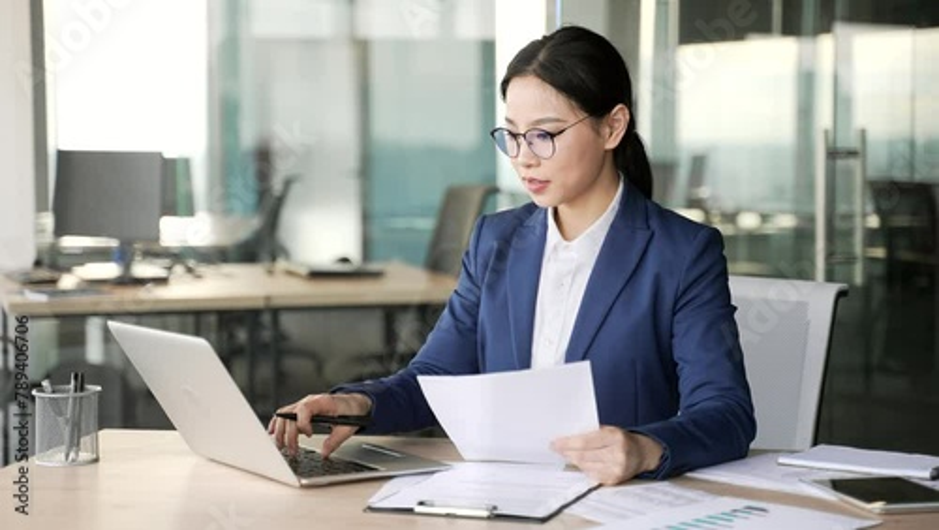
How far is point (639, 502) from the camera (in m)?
2.23
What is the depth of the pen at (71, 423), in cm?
258.6
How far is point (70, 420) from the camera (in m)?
2.59
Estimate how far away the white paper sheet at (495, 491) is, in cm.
228.5
